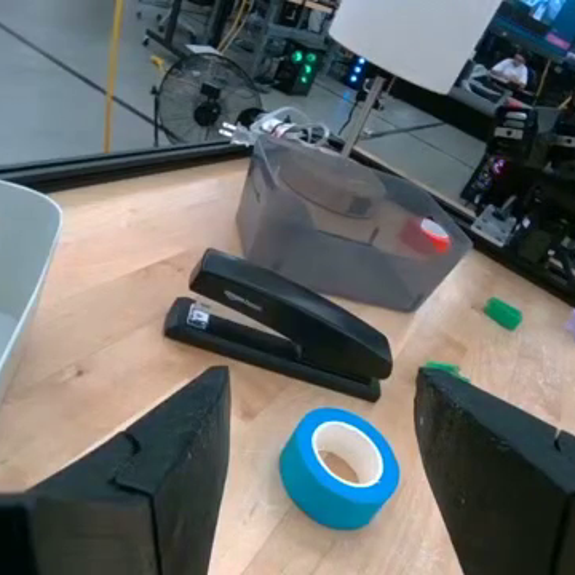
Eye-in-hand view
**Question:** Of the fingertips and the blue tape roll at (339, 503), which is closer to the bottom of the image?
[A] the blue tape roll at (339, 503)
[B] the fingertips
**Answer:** A

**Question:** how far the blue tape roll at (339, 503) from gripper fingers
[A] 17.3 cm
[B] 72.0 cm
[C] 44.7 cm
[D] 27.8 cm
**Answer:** A

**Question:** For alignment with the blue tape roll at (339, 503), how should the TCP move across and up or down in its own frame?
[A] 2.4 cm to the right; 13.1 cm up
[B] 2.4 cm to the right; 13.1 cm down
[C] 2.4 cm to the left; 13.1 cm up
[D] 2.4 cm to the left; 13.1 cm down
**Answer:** B

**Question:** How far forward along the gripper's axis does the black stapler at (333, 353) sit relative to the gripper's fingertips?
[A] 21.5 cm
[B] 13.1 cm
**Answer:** A

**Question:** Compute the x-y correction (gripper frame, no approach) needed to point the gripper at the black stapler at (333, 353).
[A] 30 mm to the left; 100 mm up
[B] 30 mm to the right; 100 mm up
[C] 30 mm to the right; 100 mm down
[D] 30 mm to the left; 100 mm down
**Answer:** C

